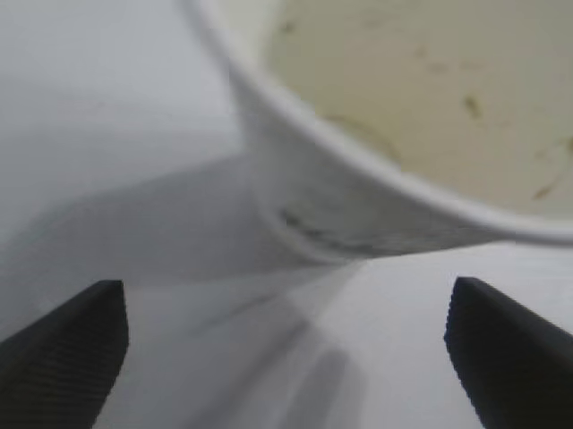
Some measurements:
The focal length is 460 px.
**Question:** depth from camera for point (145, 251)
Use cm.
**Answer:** About 20.4cm from the camera.

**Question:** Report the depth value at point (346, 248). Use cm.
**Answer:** Around 15.4cm.

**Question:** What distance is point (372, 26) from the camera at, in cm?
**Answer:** 15.5cm.

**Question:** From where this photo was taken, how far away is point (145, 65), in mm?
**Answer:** 241mm or so.

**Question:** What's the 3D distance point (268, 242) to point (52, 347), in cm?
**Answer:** Around 13.1cm, point to point.

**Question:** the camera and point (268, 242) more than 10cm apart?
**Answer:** yes

